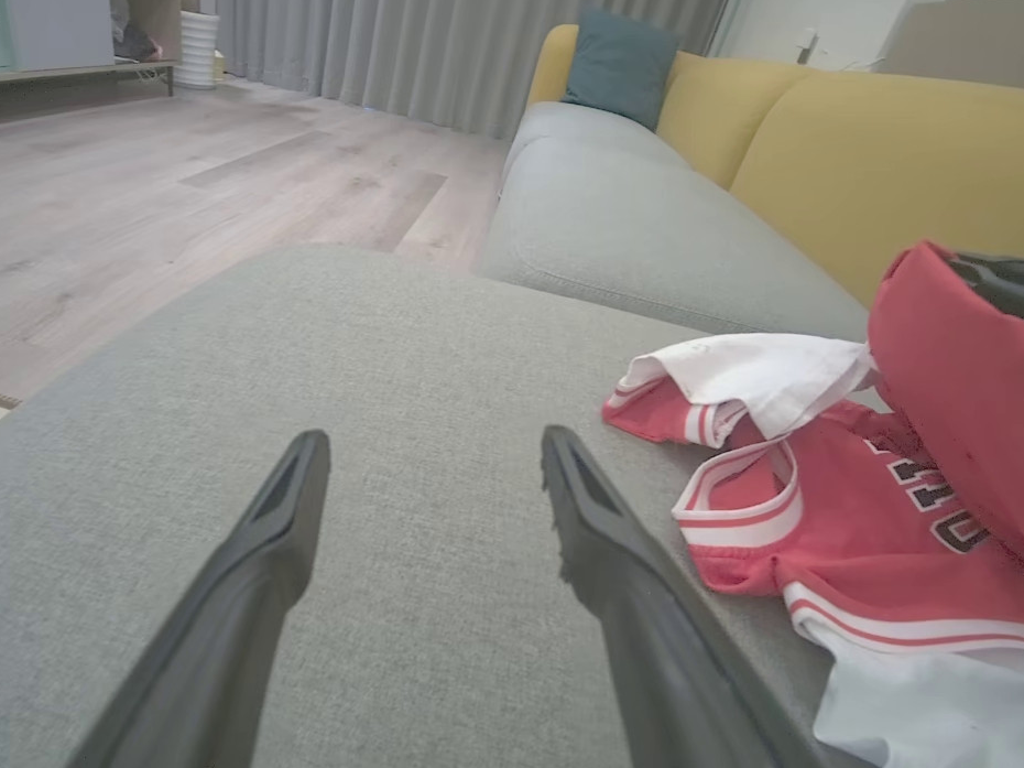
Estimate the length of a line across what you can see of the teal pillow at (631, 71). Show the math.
Actual size ≈ 42.5 cm
Opposite edges: (573, 55), (665, 81)
Size in the image = √((665 − 573)² + (81 − 55)²) = 96 px
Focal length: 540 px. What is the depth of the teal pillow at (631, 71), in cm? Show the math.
Depth = focal length × actual size / size in the image = 540 × 42.5 / 96 = 239.1 cm
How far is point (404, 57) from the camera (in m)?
3.320
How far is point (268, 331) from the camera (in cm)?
35.4
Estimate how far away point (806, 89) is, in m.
1.238
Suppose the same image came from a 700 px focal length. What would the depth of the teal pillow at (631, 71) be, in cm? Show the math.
Depth = focal length × actual size / size in the image = 700 × 42.5 / 96 = 309.9 cm
